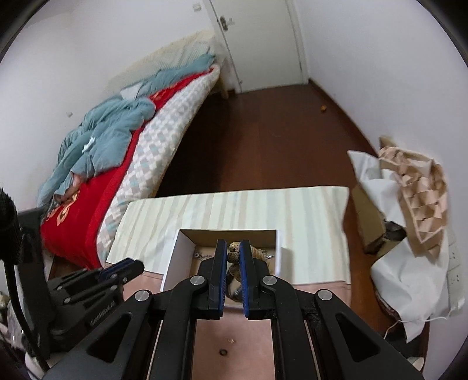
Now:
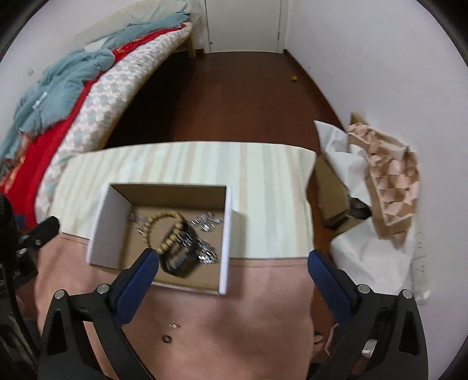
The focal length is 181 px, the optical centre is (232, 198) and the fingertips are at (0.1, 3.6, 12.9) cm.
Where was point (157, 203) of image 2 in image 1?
[219, 244]
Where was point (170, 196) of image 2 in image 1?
[229, 238]
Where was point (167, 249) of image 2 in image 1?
[230, 279]
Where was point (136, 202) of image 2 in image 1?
[200, 244]
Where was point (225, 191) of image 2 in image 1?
[275, 233]
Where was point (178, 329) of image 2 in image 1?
[233, 344]
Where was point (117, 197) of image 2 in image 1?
[185, 240]
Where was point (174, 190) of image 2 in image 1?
[233, 234]
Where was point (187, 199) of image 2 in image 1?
[244, 240]
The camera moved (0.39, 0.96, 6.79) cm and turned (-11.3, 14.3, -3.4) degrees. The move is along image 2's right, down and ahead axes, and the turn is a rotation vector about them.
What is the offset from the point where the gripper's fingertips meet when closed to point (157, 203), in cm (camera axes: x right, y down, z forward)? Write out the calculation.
In image 1: (219, 244)
Lens distortion: too large to triangulate
Depth by eye ≈ 26.1 cm
Right of the camera ≈ -11.6 cm
Down from the camera ≈ 0.8 cm
From the fingertips = (right, down, depth) - fingertips = (-11.6, 0.8, 26.1) - (0.1, 3.6, 12.9) = (-11.7, -2.8, 13.2) cm
Between the fingers? no
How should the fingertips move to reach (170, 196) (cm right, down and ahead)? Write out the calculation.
In image 1: (229, 238)
Lens distortion: too large to triangulate
Depth by eye ≈ 23.7 cm
Right of the camera ≈ -8.5 cm
Down from the camera ≈ -0.3 cm
From the fingertips = (right, down, depth) - fingertips = (-8.5, -0.3, 23.7) - (0.1, 3.6, 12.9) = (-8.6, -3.9, 10.8) cm
Between the fingers? no
